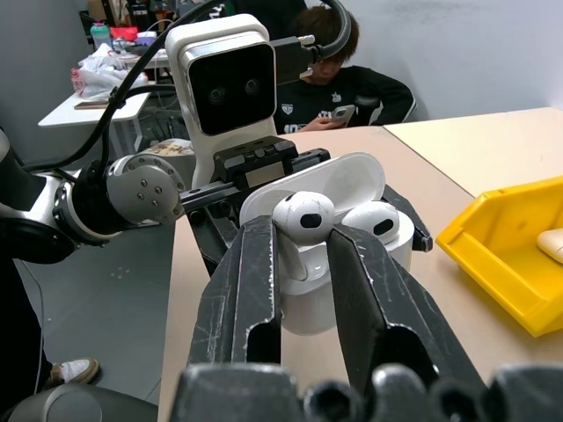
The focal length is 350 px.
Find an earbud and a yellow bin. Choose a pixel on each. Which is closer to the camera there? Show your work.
Earbud: at (376, 217), depth ~ 11.0 cm
Yellow bin: at (491, 237), depth ~ 33.7 cm
Comparison: 11.0 < 33.7
Closer to the camera: earbud
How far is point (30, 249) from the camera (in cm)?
28.5
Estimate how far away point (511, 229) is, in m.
0.341
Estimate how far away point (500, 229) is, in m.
0.336
